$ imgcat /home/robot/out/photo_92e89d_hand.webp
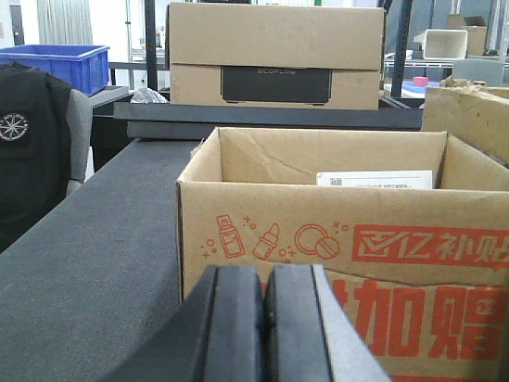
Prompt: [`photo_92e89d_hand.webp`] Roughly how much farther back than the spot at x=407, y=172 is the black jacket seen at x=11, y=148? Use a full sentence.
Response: Taking the spot at x=407, y=172 as the reference, the black jacket seen at x=11, y=148 is farther away by 65.4cm.

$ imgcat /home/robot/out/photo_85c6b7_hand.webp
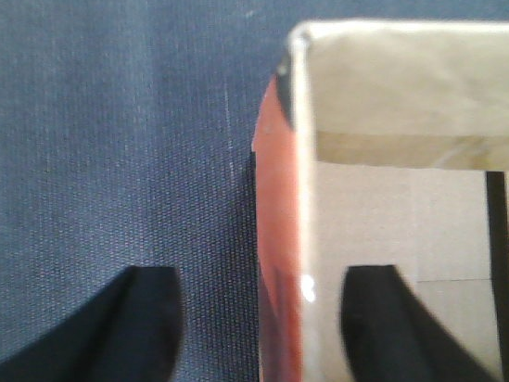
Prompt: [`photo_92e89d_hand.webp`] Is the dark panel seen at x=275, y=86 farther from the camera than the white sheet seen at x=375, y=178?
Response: yes

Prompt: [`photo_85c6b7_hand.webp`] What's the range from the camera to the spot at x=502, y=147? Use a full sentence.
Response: In camera coordinates, the spot at x=502, y=147 has a depth of 20.4cm.

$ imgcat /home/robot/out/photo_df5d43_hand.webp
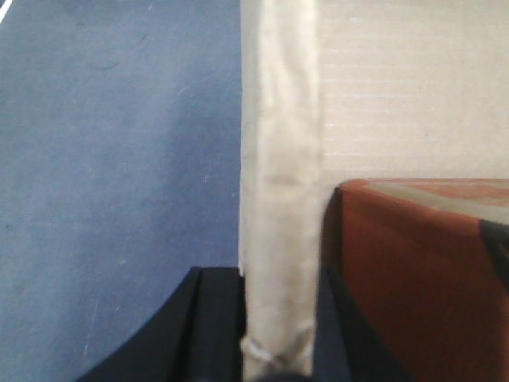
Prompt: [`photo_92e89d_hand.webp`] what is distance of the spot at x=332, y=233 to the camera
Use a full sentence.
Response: The spot at x=332, y=233 has a depth from the camera of 26.3cm.

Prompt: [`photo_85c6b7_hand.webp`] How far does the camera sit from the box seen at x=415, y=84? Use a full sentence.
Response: The depth of the box seen at x=415, y=84 is 12.9cm.

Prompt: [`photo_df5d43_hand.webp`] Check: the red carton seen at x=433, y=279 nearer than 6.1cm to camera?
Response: no

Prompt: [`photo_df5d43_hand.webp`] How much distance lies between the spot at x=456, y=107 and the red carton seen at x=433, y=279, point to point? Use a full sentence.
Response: Going straight from the spot at x=456, y=107 to the red carton seen at x=433, y=279 covers 16.3cm.

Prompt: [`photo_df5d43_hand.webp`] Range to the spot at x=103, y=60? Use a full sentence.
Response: The camera sees the spot at x=103, y=60 at a depth of 64.5cm.

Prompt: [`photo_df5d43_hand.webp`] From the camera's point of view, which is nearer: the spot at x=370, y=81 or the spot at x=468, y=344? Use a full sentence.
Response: Weighing the spot at x=370, y=81 against the spot at x=468, y=344 for camera distance, the nearer is the spot at x=468, y=344.

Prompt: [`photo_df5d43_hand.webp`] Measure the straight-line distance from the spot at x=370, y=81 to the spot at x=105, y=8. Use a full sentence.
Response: A string stretched from the spot at x=370, y=81 to the spot at x=105, y=8 would measure 55.9cm.

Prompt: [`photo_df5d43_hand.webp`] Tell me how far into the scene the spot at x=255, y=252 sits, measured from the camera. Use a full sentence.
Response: Seen from the camera, the spot at x=255, y=252 lies at a depth of 8.7cm.

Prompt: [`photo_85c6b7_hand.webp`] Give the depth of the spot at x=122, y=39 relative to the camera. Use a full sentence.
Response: The camera is separated from the spot at x=122, y=39 by 24.0cm.

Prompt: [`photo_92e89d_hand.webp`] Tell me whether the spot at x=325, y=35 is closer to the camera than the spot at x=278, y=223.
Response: no

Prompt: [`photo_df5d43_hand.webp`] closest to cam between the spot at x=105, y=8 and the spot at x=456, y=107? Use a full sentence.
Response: Looking at the spot at x=105, y=8 and the spot at x=456, y=107, what sits nearer the lens is the spot at x=456, y=107.

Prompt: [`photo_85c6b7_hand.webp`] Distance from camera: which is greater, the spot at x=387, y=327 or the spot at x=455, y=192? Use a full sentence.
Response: Of the pair the spot at x=387, y=327 and the spot at x=455, y=192, the one farther out is the spot at x=455, y=192.

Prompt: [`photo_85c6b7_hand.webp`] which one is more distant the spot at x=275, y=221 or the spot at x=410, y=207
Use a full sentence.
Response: Checking the spot at x=275, y=221 against the spot at x=410, y=207, the farther from the camera turns out to be the spot at x=410, y=207.

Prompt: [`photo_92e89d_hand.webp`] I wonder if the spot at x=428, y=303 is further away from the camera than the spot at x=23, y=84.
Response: no

